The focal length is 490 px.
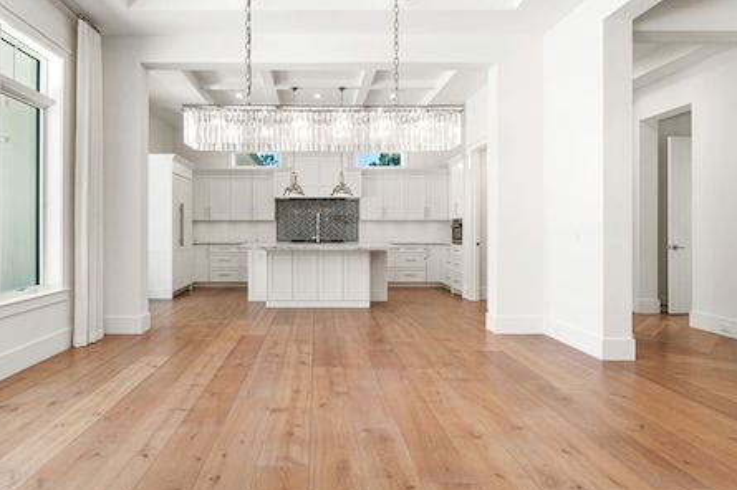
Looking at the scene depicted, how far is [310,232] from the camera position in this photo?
32.8ft

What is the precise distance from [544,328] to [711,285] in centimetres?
193

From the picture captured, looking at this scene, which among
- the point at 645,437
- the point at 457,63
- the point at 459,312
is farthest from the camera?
the point at 459,312

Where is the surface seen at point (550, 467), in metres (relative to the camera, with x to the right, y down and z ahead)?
(0.80, 0.98, 2.23)

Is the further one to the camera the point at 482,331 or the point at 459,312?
the point at 459,312

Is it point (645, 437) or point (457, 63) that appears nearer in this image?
point (645, 437)

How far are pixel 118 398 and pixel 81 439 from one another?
647 mm

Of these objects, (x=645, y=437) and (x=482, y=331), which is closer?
(x=645, y=437)

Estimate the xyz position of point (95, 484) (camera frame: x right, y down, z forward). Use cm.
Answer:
(-112, 98, 198)

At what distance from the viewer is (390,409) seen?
2.93 metres

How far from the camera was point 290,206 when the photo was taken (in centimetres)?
990

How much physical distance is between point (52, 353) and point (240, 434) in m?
2.58

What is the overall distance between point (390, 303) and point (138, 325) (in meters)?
3.78

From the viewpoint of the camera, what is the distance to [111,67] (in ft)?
16.0

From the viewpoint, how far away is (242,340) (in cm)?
484

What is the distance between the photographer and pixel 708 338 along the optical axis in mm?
5123

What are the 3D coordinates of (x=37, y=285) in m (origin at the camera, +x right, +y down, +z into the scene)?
(-2.98, 0.36, 4.25)

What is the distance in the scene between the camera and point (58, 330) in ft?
13.9

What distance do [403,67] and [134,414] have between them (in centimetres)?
403

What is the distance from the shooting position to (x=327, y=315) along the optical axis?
6.47 meters

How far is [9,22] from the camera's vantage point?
3.45 metres

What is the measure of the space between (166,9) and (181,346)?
3.10 metres

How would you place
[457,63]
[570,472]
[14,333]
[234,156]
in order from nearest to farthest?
[570,472], [14,333], [457,63], [234,156]
